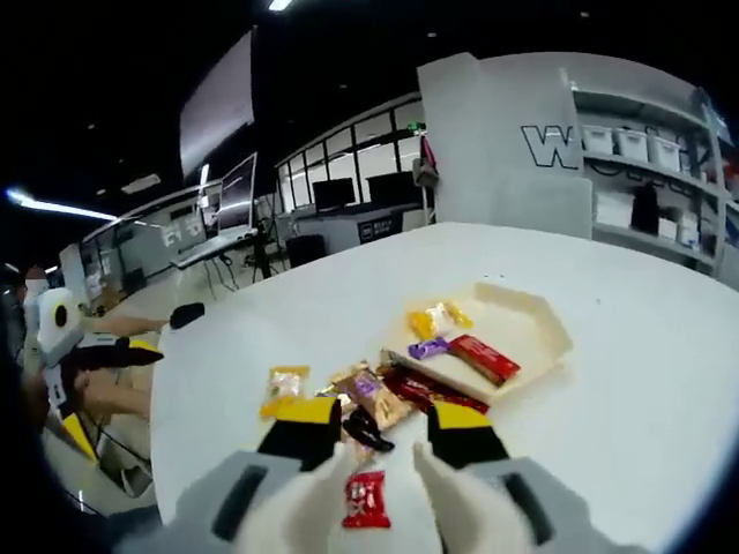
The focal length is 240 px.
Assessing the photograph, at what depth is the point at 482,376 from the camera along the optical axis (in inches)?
8.32

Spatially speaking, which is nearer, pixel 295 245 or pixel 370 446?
pixel 370 446

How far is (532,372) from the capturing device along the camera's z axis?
19.3 cm

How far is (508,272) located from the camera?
1.496 ft

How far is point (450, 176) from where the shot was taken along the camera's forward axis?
2356mm

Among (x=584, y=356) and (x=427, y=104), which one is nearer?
(x=584, y=356)

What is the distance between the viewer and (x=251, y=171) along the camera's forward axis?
582 mm

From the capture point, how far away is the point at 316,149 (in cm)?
447.7

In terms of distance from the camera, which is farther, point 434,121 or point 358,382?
point 434,121

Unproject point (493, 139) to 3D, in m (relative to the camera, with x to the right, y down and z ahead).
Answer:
(1.150, -1.589, 1.949)

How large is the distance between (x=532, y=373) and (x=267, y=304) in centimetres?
46.5

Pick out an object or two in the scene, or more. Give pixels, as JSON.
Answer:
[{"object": "red snack", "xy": [366, 501]}]

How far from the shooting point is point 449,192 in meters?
2.443

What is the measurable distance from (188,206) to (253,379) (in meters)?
6.720

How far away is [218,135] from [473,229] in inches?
39.07

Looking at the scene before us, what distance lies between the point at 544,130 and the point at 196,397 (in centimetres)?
286.4

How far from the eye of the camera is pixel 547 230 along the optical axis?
6.480 feet

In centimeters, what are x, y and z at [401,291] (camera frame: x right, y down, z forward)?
(3.4, -0.2, 43.9)
